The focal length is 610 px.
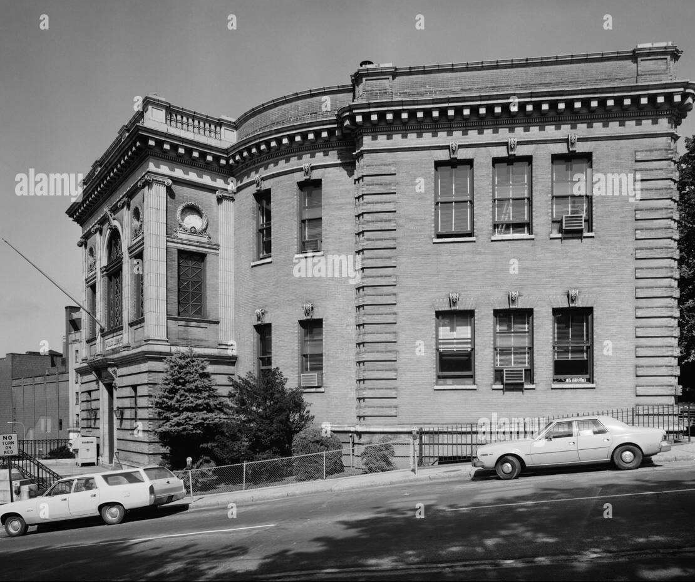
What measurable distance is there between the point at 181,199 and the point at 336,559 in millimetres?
19443

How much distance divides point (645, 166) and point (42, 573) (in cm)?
2078

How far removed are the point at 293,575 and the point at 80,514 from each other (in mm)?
9818

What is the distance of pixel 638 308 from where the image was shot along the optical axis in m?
20.6

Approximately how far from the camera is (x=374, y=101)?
21.7 m

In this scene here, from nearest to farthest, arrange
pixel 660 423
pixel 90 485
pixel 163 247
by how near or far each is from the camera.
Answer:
pixel 90 485, pixel 660 423, pixel 163 247

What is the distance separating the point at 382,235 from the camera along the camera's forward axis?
2186 cm

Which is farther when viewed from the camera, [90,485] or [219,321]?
[219,321]

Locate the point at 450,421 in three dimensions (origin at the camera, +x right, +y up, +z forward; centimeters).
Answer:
(350, -446, 2078)

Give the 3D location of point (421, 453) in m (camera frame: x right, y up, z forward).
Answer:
(2.46, -5.46, 20.39)

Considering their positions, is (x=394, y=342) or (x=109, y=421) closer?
(x=394, y=342)

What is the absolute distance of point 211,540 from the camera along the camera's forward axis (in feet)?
36.1

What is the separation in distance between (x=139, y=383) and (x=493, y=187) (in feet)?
51.0

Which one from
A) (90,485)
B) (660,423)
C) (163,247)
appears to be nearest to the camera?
(90,485)

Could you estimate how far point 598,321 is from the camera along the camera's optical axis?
2069cm

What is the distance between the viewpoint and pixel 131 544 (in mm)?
11608

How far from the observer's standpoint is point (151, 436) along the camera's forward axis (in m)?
22.9

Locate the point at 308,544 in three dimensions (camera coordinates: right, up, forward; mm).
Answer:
(-649, -4180, 9947)

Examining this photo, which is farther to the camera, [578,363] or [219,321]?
[219,321]

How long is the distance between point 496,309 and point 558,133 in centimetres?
644

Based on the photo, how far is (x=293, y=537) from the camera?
10724 mm

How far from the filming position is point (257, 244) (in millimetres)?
25356

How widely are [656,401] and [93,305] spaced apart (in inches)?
1107
